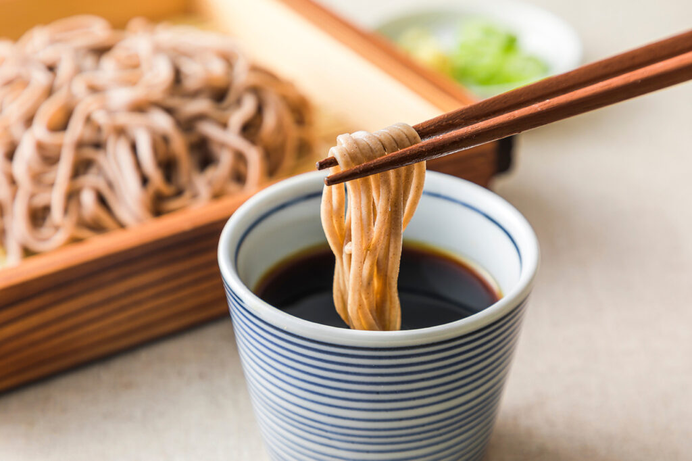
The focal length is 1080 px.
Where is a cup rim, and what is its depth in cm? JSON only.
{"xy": [375, 337], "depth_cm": 25.3}
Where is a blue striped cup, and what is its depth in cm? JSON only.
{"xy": [376, 366], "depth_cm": 25.7}
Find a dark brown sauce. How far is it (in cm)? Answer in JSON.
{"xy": [416, 288], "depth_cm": 31.3}
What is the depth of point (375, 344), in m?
0.25
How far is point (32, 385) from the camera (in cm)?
36.3
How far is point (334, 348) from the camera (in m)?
0.26
